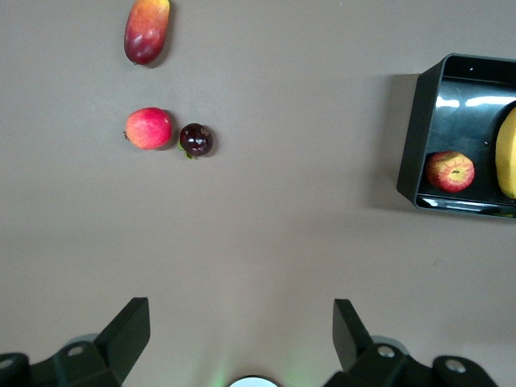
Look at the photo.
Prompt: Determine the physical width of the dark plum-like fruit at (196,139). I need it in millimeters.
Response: ~59mm

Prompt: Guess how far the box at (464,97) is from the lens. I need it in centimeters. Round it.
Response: ~57cm

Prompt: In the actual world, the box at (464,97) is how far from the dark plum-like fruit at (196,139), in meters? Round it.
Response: ~0.50m

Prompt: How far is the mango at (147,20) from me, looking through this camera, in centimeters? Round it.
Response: ~52cm

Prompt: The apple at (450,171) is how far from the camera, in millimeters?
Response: ~532mm

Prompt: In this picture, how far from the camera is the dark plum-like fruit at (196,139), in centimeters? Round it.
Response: ~55cm

